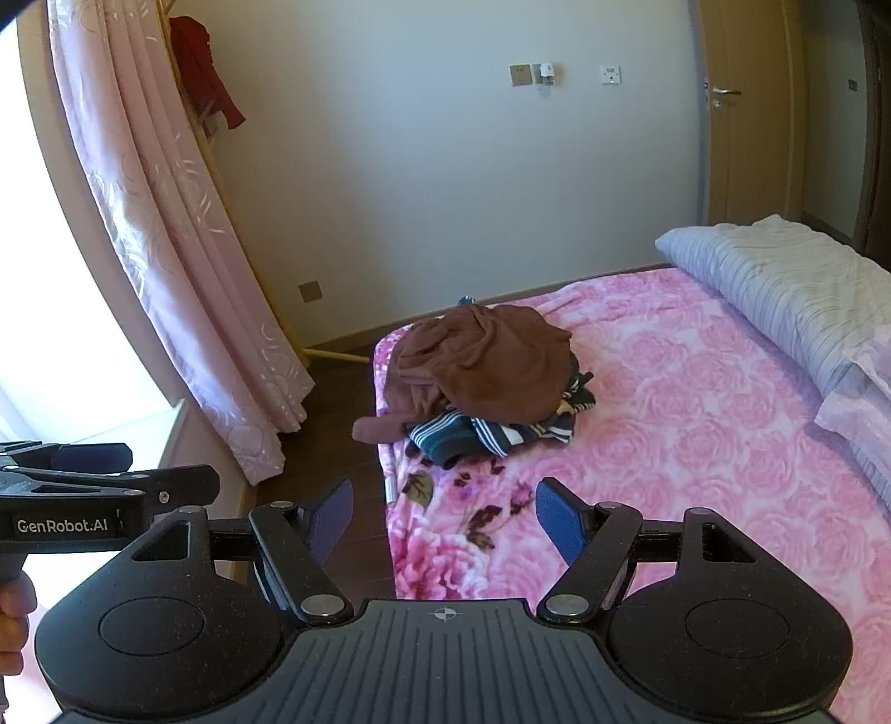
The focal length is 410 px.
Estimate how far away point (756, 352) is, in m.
0.67
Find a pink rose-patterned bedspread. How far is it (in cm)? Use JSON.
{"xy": [703, 416], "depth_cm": 59.9}
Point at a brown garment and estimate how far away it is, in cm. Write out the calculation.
Position in the image: (499, 363)
Edges: (386, 379), (569, 355)
Span in the image = √((569 - 386)² + (379 - 355)²) = 185 px
Real span ≈ 31.3 cm
Distance = focal length × real span / span in the image = 410 × 31.3 / 185 = 69.4 cm
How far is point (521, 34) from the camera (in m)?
1.24
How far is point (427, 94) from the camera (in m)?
1.36
